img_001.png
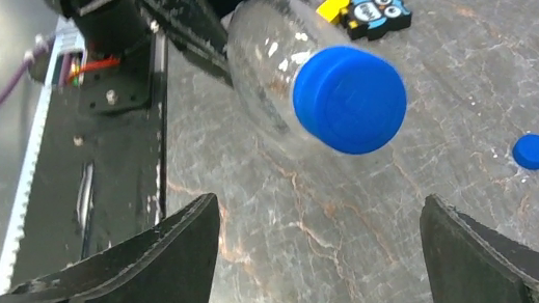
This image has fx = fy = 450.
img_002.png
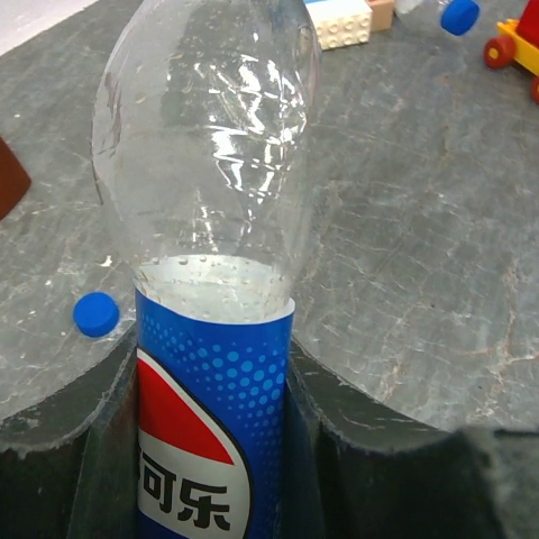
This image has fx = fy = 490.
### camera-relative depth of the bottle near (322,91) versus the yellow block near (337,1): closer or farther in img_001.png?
Closer.

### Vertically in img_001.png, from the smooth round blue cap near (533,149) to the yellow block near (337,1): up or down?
Up.

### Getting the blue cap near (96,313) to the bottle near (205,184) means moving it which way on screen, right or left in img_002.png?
Right.

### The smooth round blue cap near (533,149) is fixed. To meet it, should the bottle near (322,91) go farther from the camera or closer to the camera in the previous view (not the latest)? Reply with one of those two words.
Farther.

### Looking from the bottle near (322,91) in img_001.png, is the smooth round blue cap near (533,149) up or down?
Down.

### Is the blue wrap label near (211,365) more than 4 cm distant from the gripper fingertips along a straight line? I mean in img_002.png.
Yes.

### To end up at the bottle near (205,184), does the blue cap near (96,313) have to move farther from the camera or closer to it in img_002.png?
Closer.

